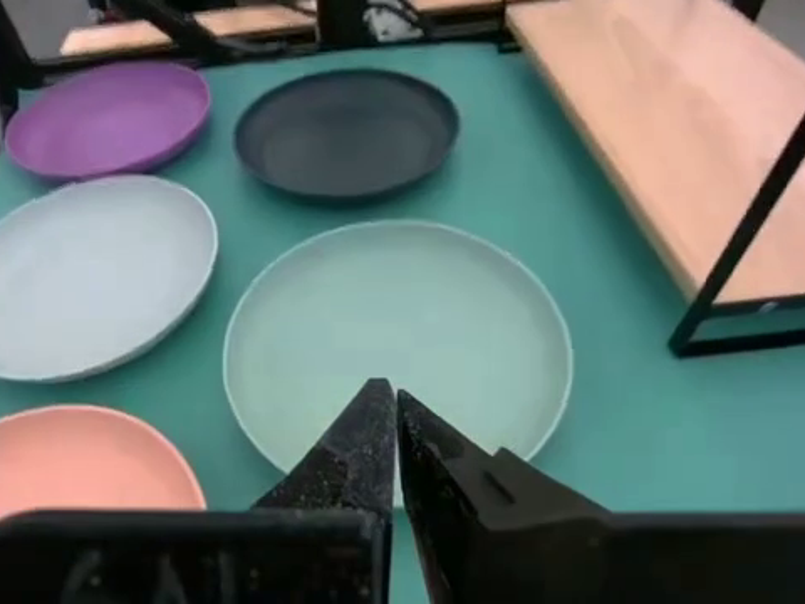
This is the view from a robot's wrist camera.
Vertical direction of the pink plate near [67, 455] from the pale green plate near [394, 301] in the frame: down
Horizontally in the image, the pink plate near [67, 455] is, relative to the pale green plate near [394, 301], to the left.
